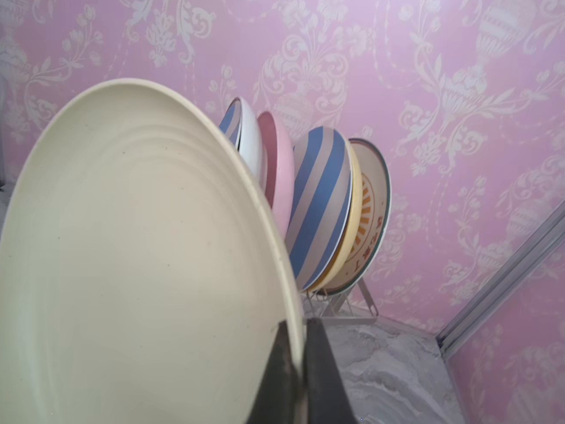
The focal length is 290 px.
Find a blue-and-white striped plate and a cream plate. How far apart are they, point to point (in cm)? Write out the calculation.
Blue-and-white striped plate: pixel (320, 152), depth ~ 38.1 cm
Cream plate: pixel (146, 294), depth ~ 14.4 cm
Gap across the image ~ 13.2 cm
Depth gap = 38.1 - 14.4 = 23.7 cm
Straight-line distance = sqrt(gap across the image**2 + depth gap**2) = sqrt(13.2**2 + 23.7**2) = 27.1 cm
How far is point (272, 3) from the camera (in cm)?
50.2
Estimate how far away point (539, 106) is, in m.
0.538
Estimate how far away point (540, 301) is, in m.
0.628
